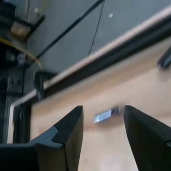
jaw tips to the silvery battery located at x=106, y=114 forward along the tool axis: 111 millimeters
fingers-to-silvery battery located at x=106, y=114 vertical offset, gripper frame: Down: 69 millimeters
